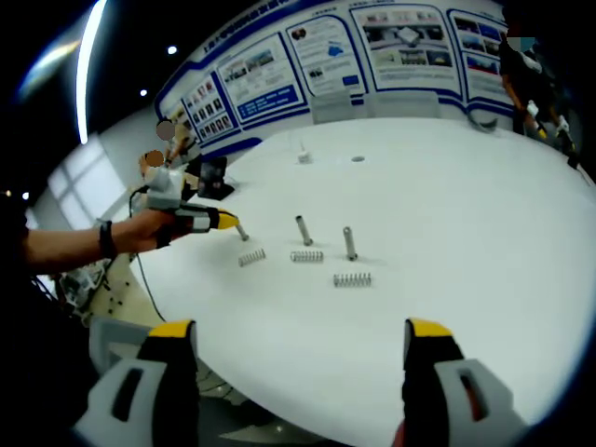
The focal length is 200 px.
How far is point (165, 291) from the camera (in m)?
0.360
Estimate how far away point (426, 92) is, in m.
0.662
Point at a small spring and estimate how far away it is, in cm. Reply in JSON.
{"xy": [350, 279], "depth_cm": 25.1}
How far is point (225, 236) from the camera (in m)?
0.443
